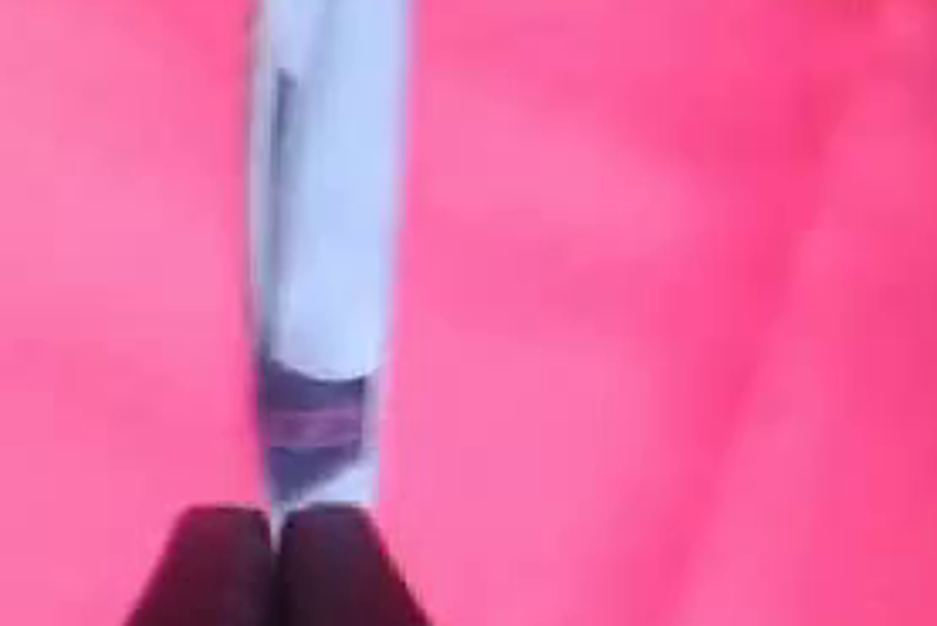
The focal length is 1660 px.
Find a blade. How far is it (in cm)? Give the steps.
Position in the image: (326, 126)
Opposite edges: (256, 71), (405, 80)
Size in pixels = √((405 - 256)² + (80 - 71)²) = 149 px
True size ≈ 1.6 cm
Depth = focal length · true size / size in pixels = 1660 · 1.6 / 149 = 17.8 cm
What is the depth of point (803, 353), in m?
0.194
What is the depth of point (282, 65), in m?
0.179
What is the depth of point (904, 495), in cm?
19.7
